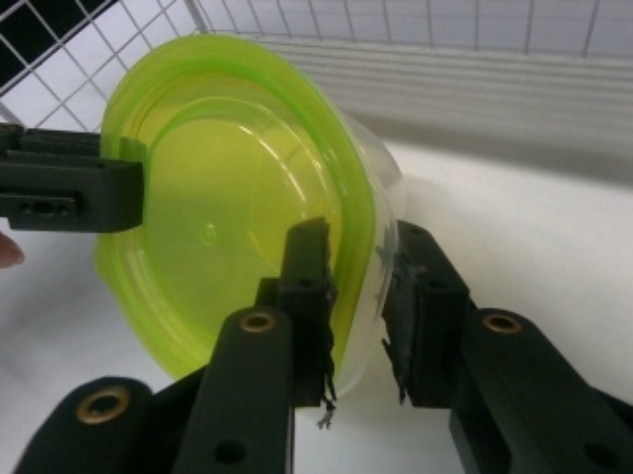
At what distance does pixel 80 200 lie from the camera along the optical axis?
115 mm

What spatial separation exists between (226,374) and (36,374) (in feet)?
0.647

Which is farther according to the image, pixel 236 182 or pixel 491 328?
pixel 236 182

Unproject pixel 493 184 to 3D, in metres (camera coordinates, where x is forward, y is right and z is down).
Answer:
(0.178, 0.073, -0.022)

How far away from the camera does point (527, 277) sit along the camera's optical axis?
5.97 inches

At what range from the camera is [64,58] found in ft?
1.415

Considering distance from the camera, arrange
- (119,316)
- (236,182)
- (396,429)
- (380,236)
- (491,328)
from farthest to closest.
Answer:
(119,316) → (396,429) → (236,182) → (380,236) → (491,328)

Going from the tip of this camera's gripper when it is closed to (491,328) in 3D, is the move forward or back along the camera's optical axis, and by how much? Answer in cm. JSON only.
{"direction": "back", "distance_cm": 4.3}

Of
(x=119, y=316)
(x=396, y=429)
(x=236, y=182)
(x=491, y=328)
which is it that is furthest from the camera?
(x=119, y=316)

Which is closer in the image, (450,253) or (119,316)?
(450,253)

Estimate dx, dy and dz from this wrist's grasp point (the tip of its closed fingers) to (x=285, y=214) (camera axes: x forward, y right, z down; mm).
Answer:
(1, -16, -12)

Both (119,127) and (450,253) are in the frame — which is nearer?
(119,127)

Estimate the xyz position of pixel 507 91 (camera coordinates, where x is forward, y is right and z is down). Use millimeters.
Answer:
(207, 92, -70)

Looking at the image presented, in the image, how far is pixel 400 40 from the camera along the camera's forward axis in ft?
0.845

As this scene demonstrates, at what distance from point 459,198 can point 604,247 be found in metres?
0.054

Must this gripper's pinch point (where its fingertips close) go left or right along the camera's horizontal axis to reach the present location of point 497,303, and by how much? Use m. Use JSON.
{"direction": "right", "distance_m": 0.055}

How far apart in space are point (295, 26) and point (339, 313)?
0.269 metres

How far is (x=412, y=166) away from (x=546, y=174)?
2.15 inches

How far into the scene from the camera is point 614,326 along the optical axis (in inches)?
5.31

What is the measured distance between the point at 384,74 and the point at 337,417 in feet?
0.598

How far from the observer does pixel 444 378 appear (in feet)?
0.255

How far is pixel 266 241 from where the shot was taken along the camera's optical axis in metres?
0.119

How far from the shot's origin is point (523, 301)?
147mm

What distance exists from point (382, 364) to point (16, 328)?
196mm

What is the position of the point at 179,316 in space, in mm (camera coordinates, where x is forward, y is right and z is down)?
(144, -46, 27)

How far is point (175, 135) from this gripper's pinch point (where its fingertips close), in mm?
65

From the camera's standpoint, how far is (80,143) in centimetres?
14.3
